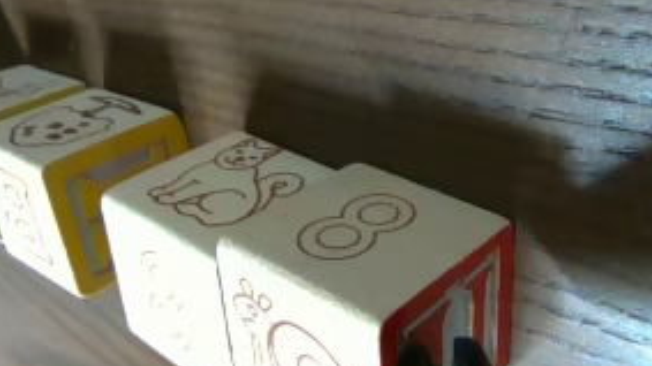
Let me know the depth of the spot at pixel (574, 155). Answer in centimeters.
9.3 cm
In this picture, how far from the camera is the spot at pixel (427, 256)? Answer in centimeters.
9.8 cm
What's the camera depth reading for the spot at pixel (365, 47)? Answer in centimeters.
11.2 cm
